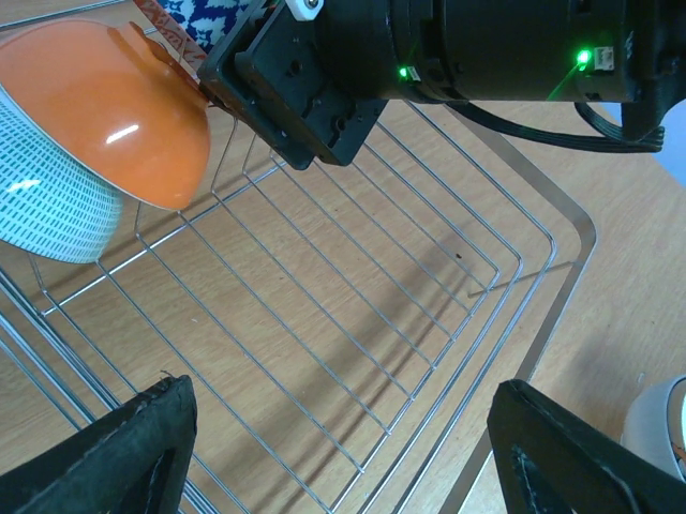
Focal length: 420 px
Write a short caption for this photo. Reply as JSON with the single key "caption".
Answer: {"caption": "A robot at work over a wire rack holding two colourful bowls"}
Which one is more in the foreground, the orange bowl at (107, 107) or the dish rack at (354, 321)?
Answer: the orange bowl
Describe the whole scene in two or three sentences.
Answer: A metal wire rack stands on a light wood-grain surface, with an orange bowl and a pale blue-green patterned bowl tilted together at its left end. Black robotic equipment with glowing green lights reaches in from the top right. Two dark gripper fingers show at the bottom, and part of a pale rounded object is visible at the right edge.
For the spot at pixel (310, 237) and the pale blue-green bowl at (43, 209), which is farther from the camera?
Answer: the spot at pixel (310, 237)
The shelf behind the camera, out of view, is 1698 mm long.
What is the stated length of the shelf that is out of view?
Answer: 1698 mm
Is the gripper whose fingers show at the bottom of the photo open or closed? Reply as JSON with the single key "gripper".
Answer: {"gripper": "open"}
